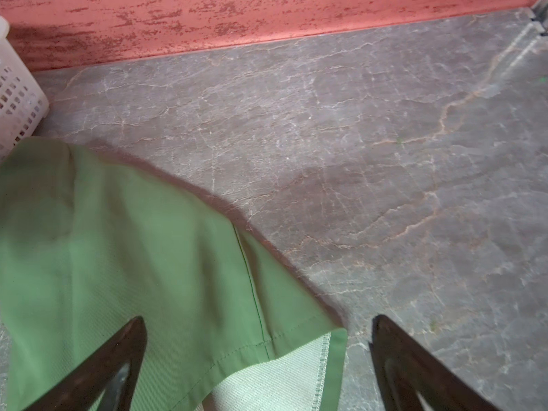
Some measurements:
- In a list sorted by increasing x-coordinate, would an object exactly at the image centre come after or before the green cloth seen at <111, 247>?
[a] after
[b] before
- a
- If the wrist turned the camera toward the green cloth seen at <111, 247>, would it be turning right or left?
[a] left
[b] right
- a
